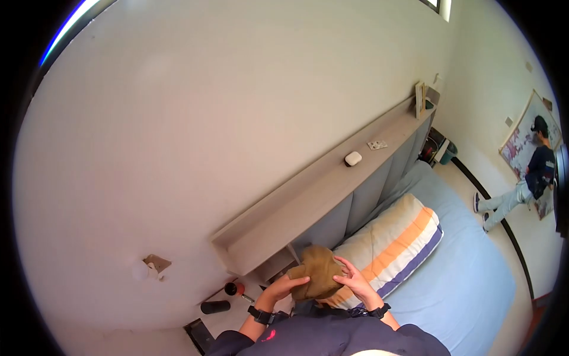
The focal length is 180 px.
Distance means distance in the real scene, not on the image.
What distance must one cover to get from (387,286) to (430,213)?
0.459 m

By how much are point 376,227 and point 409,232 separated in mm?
182

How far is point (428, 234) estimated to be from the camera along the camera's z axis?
738 millimetres

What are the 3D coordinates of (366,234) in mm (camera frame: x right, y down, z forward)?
(382, 222, 847)

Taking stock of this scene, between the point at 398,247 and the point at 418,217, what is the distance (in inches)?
8.04

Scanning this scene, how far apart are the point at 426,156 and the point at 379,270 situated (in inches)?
43.23

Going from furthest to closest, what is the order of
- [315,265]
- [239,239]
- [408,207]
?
[408,207] → [239,239] → [315,265]

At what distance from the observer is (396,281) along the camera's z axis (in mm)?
717

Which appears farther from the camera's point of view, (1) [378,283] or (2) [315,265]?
(1) [378,283]

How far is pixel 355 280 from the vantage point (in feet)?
1.376

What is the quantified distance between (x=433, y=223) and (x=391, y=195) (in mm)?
330

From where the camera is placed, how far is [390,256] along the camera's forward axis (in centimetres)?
74.1

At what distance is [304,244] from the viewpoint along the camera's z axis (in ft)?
1.987

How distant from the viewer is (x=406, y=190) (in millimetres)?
1046

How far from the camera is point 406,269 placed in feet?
2.387

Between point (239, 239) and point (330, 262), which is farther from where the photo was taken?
point (239, 239)

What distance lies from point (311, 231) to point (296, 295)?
22.2cm

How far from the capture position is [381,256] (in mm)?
749

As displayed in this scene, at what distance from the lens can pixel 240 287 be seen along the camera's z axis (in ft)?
2.836

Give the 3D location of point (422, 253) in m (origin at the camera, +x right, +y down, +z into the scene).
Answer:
(0.699, 0.333, 0.736)

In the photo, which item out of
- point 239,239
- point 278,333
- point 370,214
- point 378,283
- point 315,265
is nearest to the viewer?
point 278,333

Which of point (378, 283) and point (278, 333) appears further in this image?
point (378, 283)

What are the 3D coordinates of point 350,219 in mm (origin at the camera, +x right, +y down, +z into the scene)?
(274, 129, 790)
